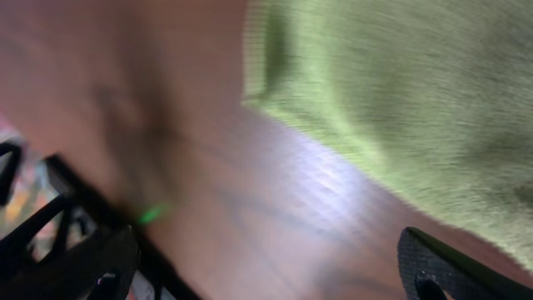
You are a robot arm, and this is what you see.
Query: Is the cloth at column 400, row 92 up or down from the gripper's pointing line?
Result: up
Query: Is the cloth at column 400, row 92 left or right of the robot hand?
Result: right
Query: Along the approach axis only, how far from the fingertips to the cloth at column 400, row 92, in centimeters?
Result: 5.1 cm
